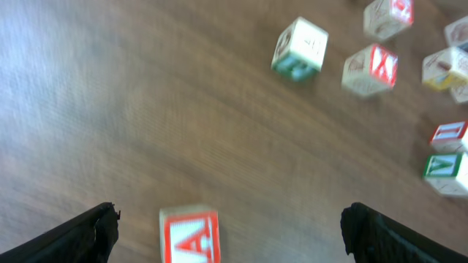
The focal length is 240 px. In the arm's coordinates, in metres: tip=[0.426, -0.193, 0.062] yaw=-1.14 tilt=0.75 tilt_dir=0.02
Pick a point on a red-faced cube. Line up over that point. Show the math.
Red-faced cube: pixel (189, 227)
Going straight down, the gripper lands at: (196, 202)
Offset right in the image ≈ -0.010 m
Offset up in the image ≈ -0.010 m
Image right, in the arm's axes = (cos(yaw), sin(yaw)) = (cos(-1.14), sin(-1.14)) = (0.418, -0.909)
Image up, in the arm's axes = (-sin(yaw), cos(yaw)) = (0.909, 0.418)
Move = offset right × image right + offset up × image up = -0.010 × (0.418, -0.909) + (-0.010) × (0.909, 0.418) = (-0.013, 0.005) m
Goal = tip + move = (0.426, -0.193) + (-0.013, 0.005) = (0.413, -0.188) m
Length of the move = √((-0.013)² + 0.005²) = 0.014 m
Lined up to begin with (within 0.02 m)? 0.014 < 0.02, so yes
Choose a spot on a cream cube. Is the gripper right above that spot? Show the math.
Cream cube: pixel (387, 13)
Going straight down, the gripper lands at: (196, 202)
Offset right in the image ≈ 0.171 m
Offset up in the image ≈ 0.175 m
Image right, in the arm's axes = (cos(yaw), sin(yaw)) = (cos(-1.14), sin(-1.14)) = (0.418, -0.909)
Image up, in the arm's axes = (-sin(yaw), cos(yaw)) = (0.909, 0.418)
Move = offset right × image right + offset up × image up = 0.171 × (0.418, -0.909) + 0.175 × (0.909, 0.418) = (0.231, -0.082) m
Goal = tip + move = (0.426, -0.193) + (0.231, -0.082) = (0.657, -0.275) m
Length of the move = √(0.231² + (-0.082)²) = 0.245 m
Lined up (within 0.02 m)? 0.245 ≥ 0.02, so no
